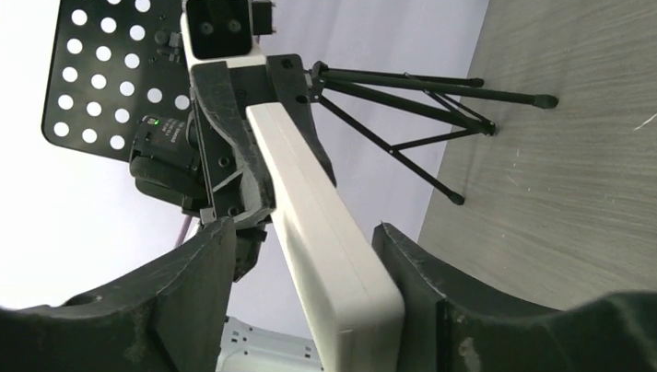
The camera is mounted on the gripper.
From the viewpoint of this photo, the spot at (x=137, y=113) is 0.604 meters away.
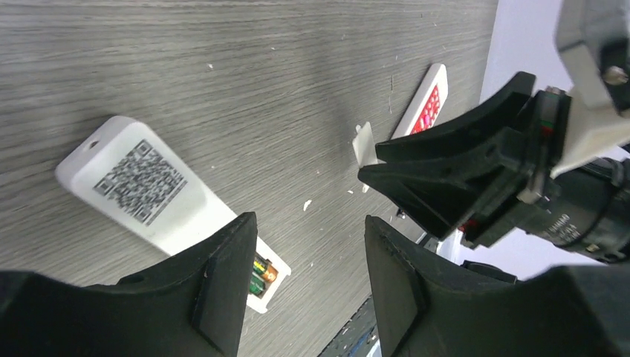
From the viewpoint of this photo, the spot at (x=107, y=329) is 0.046 meters away.
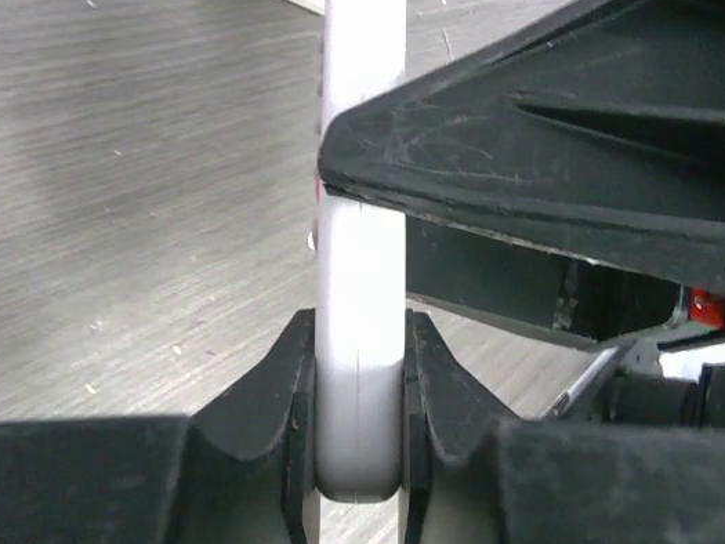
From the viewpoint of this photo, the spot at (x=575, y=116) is 0.105 meters away.
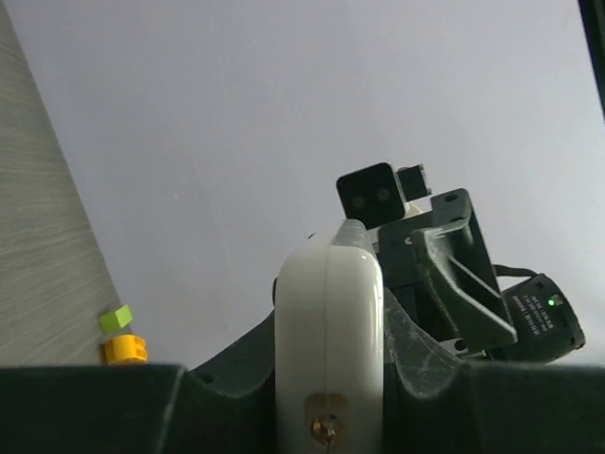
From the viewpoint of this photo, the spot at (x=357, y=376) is 0.064 meters away.
